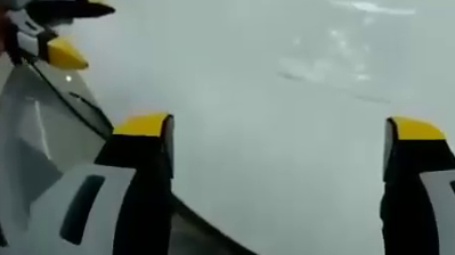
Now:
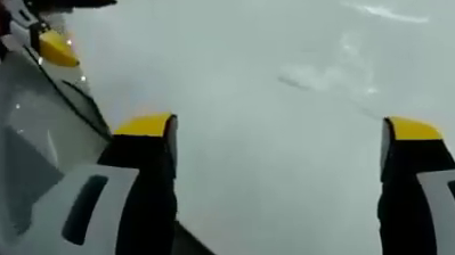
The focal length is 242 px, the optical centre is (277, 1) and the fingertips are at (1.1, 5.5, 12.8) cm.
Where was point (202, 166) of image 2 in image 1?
[201, 163]
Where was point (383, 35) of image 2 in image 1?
[371, 29]
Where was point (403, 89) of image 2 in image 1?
[392, 76]
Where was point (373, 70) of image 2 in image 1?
[364, 61]
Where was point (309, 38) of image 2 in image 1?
[300, 36]
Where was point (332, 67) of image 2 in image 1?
[324, 61]
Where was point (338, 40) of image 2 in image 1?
[327, 36]
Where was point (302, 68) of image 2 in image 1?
[296, 63]
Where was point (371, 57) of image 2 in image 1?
[361, 49]
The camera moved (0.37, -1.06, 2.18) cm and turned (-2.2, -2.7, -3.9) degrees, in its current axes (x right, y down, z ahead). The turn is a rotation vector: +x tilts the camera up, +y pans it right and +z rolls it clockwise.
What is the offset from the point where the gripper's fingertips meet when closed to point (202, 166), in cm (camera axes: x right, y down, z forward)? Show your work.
Same point in image 1: (201, 163)
Lens distortion: too large to triangulate
Depth by eye ≈ 19.5 cm
Right of the camera ≈ -7.6 cm
Down from the camera ≈ 16.9 cm
From the fingertips = (right, down, depth) − fingertips = (-7.6, 16.9, 19.5) − (1.1, 5.5, 12.8) = (-8.7, 11.4, 6.7) cm
Would the fingertips close on that exact spot? no
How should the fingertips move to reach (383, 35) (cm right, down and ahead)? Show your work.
Same point in image 1: (371, 29)
Lens distortion: small
With the camera's turn undone = (371, 29) rotated by (2.2, 2.7, 3.9) degrees = (382, 27)
Shift in y = 27 − 35 = -8 px, too small to triangulate
Depth by eye ≈ 33.9 cm
Right of the camera ≈ 16.2 cm
Down from the camera ≈ 5.3 cm
From the fingertips = (right, down, depth) − fingertips = (16.2, 5.3, 33.9) − (1.1, 5.5, 12.8) = (15.1, -0.2, 21.1) cm
Would the fingertips close on that exact spot? no
